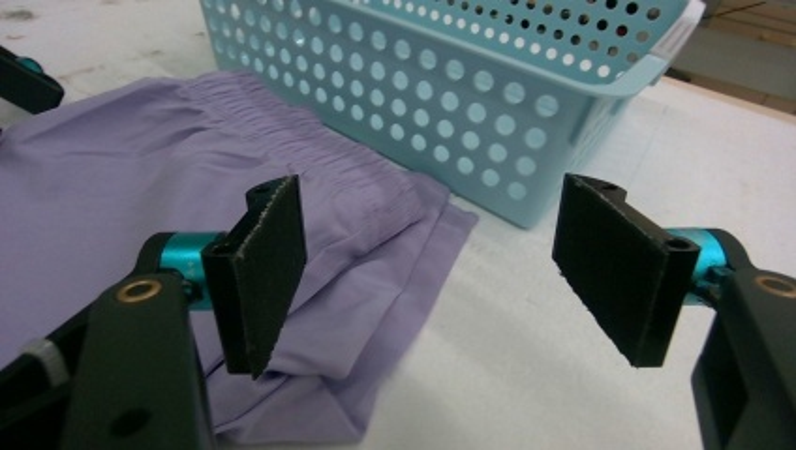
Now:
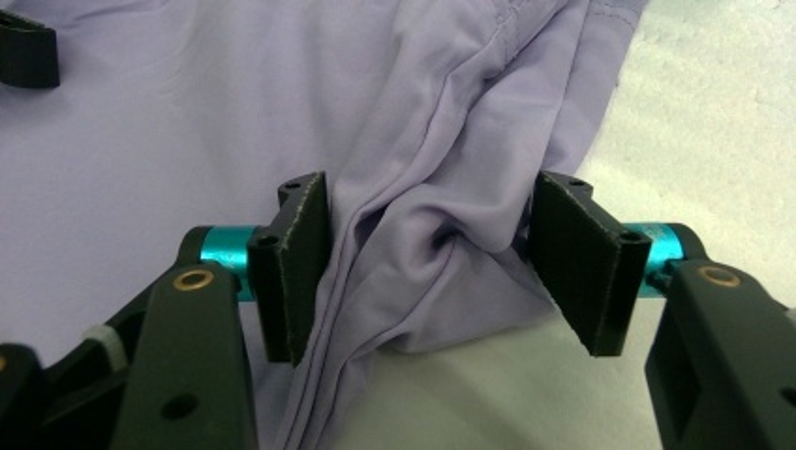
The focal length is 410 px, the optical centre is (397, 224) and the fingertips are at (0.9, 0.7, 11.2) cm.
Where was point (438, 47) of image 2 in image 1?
[320, 228]
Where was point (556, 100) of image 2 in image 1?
[398, 286]
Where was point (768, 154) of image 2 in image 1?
[527, 336]
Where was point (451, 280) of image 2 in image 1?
[282, 398]
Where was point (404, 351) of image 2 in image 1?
[237, 442]
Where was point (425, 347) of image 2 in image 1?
[255, 441]
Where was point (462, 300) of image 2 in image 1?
[290, 414]
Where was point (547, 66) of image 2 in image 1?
[396, 262]
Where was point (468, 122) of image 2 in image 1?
[333, 285]
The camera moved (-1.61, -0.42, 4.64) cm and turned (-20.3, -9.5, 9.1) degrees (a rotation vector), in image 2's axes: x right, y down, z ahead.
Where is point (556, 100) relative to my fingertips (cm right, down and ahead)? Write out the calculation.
In image 1: (398, 286)
Lens distortion: small
Corrected for the turn = (398, 286) rotated by (20.3, 9.5, -9.1) degrees = (466, 133)
Shift in x = 466 - 556 = -90 px
Pixels from centre = 466 - 397 = 69 px
Depth = (focal length * move right - pixels from centre * move ahead) / shift = (410 * (-1.61) - 69 * 4.64) / (-90) = (-660.1 - 320.16) / (-90) = -980.26 / (-90) = 10.9 cm
Right of the camera = (x - centre x) * depth / focal length = (556 - 397) * 10.9 / 410 = 4.2 cm
Down from the camera = (y - centre y) * depth / focal length = (100 - 224) * 10.9 / 410 = -3.3 cm
From the fingertips = (right, down, depth) - fingertips = (4.2, -3.3, 10.9) - (0.9, 0.7, 11.2) = (3.3, -4.0, -0.3) cm
Would the fingertips close on that exact spot? no
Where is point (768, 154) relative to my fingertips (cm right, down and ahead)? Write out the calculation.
In image 1: (527, 336)
Lens distortion: small
Corrected for the turn = (527, 336) rotated by (20.3, 9.5, -9.1) degrees = (608, 162)
Shift in x = 608 - 768 = -160 px
Pixels from centre = 608 - 397 = 211 px
Depth = (focal length * move right - pixels from centre * move ahead) / shift = (410 * (-1.61) - 211 * 4.64) / (-160) = (-660.1 - 979.04) / (-160) = -1639.14 / (-160) = 10.2 cm
Right of the camera = (x - centre x) * depth / focal length = (768 - 397) * 10.2 / 410 = 9.2 cm
Down from the camera = (y - centre y) * depth / focal length = (154 - 224) * 10.2 / 410 = -1.7 cm
From the fingertips = (right, down, depth) - fingertips = (9.2, -1.7, 10.2) - (0.9, 0.7, 11.2) = (8.3, -2.4, -1.0) cm
Would the fingertips close on that exact spot? no
